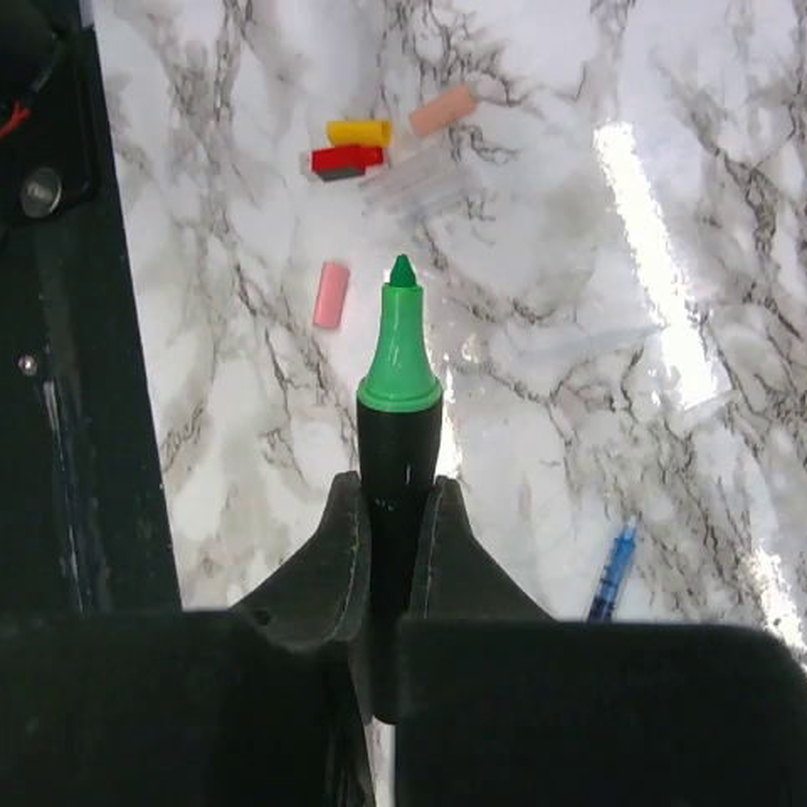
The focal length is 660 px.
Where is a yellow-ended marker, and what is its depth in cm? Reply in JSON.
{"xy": [345, 133], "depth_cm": 31.8}
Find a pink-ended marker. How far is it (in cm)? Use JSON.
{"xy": [333, 273], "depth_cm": 31.5}
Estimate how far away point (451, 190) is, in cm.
30.6
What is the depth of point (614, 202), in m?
0.284
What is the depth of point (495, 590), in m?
0.084
